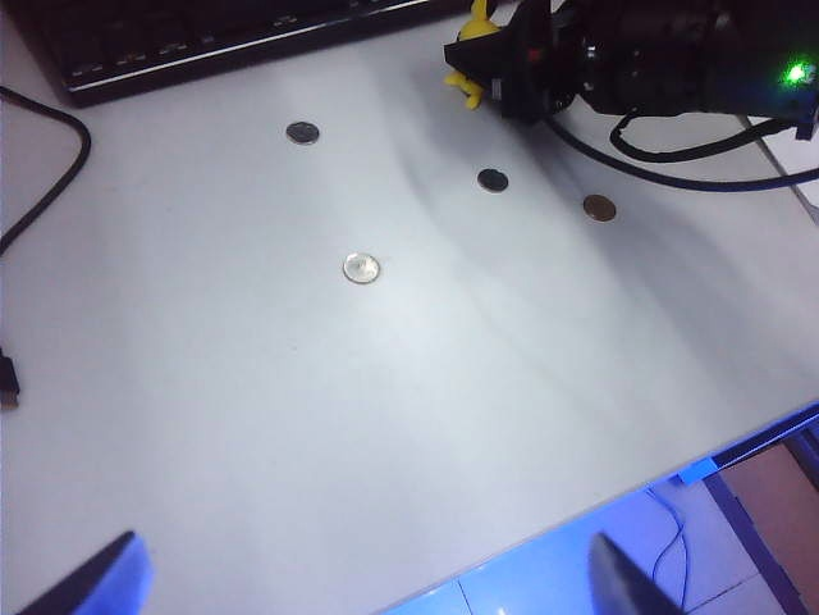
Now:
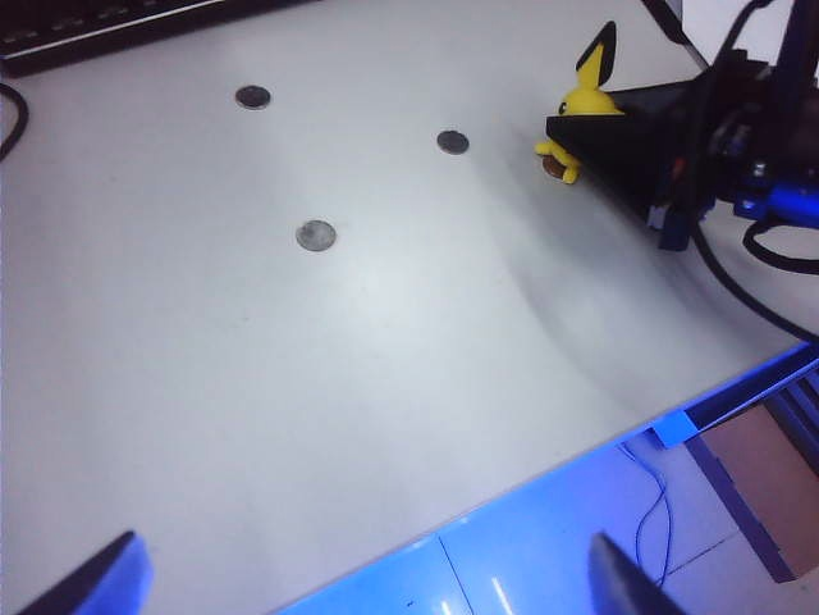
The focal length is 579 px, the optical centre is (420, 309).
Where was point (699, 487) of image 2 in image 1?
[717, 526]
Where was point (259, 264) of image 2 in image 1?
[306, 295]
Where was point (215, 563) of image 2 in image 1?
[261, 588]
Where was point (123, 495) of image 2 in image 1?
[174, 517]
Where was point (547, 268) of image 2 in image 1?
[584, 307]
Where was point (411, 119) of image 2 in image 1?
[453, 157]
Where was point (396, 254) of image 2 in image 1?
[437, 288]
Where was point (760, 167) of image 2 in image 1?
moved
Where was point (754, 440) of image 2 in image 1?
[774, 480]
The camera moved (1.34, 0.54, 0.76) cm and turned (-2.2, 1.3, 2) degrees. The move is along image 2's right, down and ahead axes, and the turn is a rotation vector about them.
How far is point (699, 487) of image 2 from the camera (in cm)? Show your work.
Same point in image 1: (717, 526)
Lens distortion: small
With the camera's turn undone = (717, 526) rotated by (2.2, -1.3, -2) degrees = (704, 489)
Disparity in x = 704 − 699 = 5 px, too small to triangulate
Depth ≈ 106.2 cm
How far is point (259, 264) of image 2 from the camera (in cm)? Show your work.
Same point in image 1: (306, 295)
Lens distortion: small
With the camera's turn undone = (306, 295) rotated by (2.2, -1.3, -2) degrees = (291, 277)
Disparity in x = 291 − 259 = 32 px
Pixels from centre = 291 − 420 = -129 px
Depth = (focal length × move right − pixels from centre × move ahead) ÷ disparity = (579 × 1.34 − (-129) × 0.76) ÷ 32 = (775.86 − (-98.04)) ÷ 32 = 873.9 ÷ 32 = 27.3 cm
